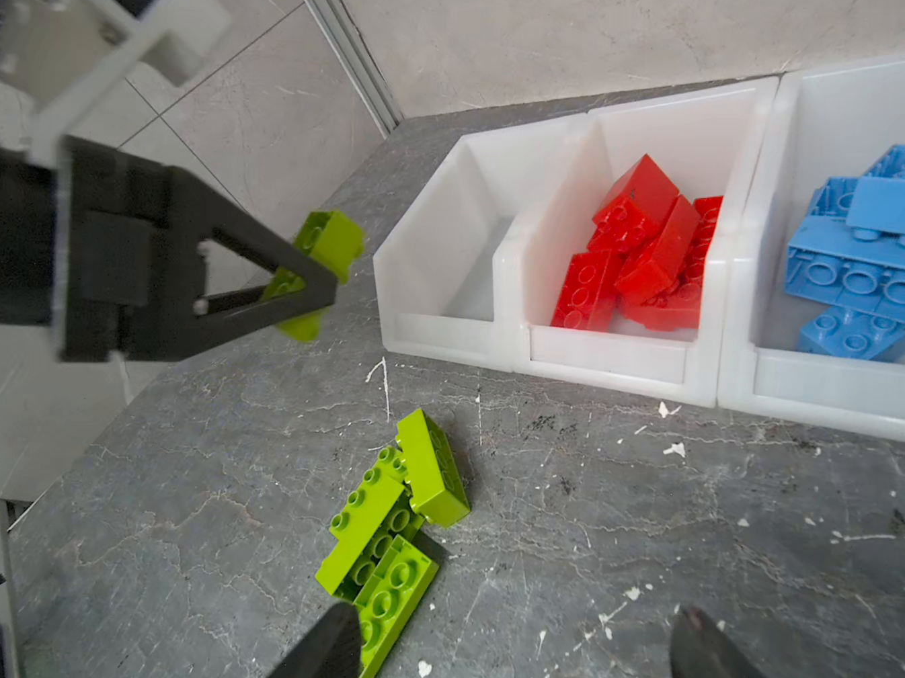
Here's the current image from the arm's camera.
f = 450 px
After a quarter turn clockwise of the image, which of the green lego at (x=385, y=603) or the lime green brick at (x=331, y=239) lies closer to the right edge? the lime green brick
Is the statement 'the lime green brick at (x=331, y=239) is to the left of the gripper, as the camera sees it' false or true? true
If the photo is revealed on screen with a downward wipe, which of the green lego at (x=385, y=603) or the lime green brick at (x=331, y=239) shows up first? the lime green brick
